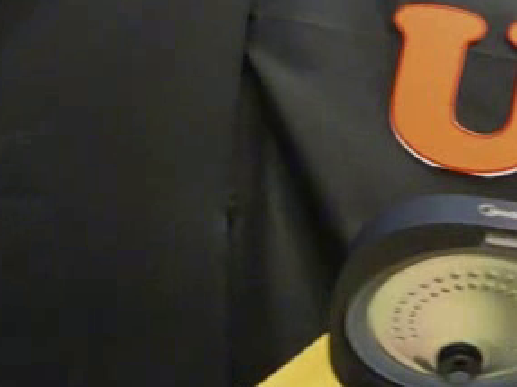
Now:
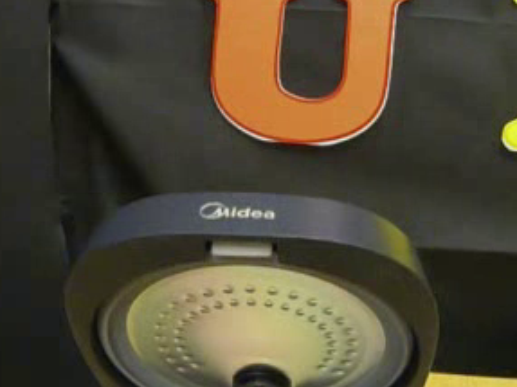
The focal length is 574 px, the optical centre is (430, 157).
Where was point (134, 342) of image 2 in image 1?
[373, 313]
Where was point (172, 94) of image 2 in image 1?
[351, 113]
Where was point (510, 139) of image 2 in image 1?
out of view
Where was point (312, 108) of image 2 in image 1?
[479, 142]
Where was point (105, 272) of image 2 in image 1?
[388, 250]
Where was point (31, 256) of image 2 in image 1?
[191, 240]
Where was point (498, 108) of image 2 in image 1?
out of view
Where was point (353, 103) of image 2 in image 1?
out of view
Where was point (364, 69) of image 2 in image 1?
out of view
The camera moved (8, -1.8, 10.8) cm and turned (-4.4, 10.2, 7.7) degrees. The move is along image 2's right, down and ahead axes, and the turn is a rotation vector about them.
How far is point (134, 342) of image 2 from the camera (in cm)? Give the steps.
Match in image 1: (373, 313)
Lens distortion: too large to triangulate
Estimated depth ≈ 30.4 cm
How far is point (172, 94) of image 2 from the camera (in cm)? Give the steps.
Match in image 1: (351, 113)
Lens distortion: too large to triangulate
Estimated depth ≈ 81.8 cm
